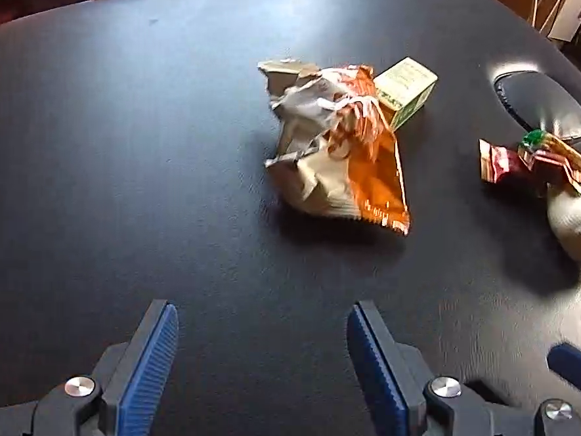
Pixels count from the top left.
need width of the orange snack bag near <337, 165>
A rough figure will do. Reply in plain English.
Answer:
7 centimeters
